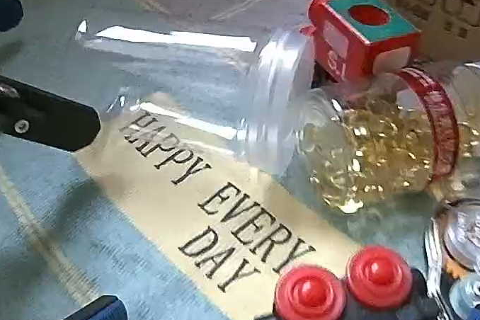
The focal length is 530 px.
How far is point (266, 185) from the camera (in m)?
0.20
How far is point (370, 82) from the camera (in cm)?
18.9
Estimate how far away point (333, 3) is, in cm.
20.6
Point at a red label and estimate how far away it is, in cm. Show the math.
Location: (432, 93)
Endpoints: (417, 68), (452, 172)
Apparent span = √((452 − 417)² + (172 − 68)²) = 110 px
Physical span ≈ 4.0 cm
Distance from the camera = focal length × physical span / apparent span = 530 × 4.0 / 110 = 19.3 cm
